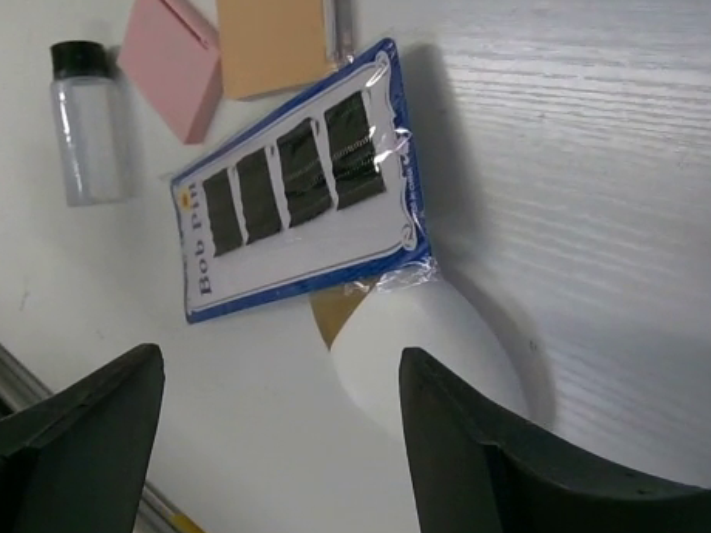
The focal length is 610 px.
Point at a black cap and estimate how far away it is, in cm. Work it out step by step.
Position in the image: (78, 56)
Edge pixels: (53, 60), (106, 57)
Apparent size = sqrt((106 - 53)^2 + (60 - 57)^2) = 53 px
True size ≈ 2.8 cm
Depth = focal length * true size / apparent size = 610 * 2.8 / 53 = 32.2 cm
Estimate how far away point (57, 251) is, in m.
0.44
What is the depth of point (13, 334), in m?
0.54
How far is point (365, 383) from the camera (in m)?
0.23
